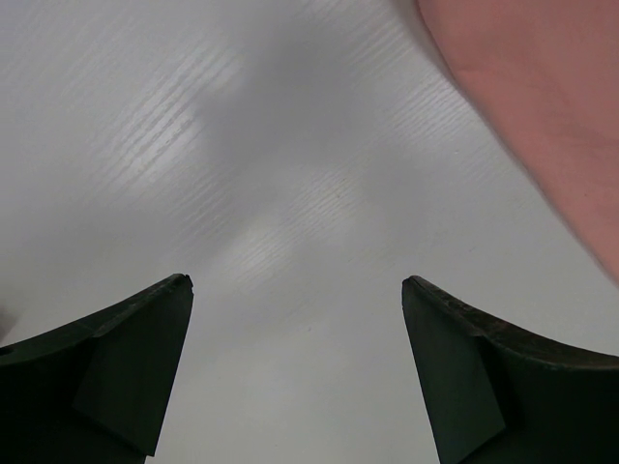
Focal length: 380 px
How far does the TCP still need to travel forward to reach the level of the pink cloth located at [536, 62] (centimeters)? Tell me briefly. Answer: The approach-axis offset between the TCP and the pink cloth located at [536, 62] is 12.6 centimeters.
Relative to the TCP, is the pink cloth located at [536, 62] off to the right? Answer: Yes
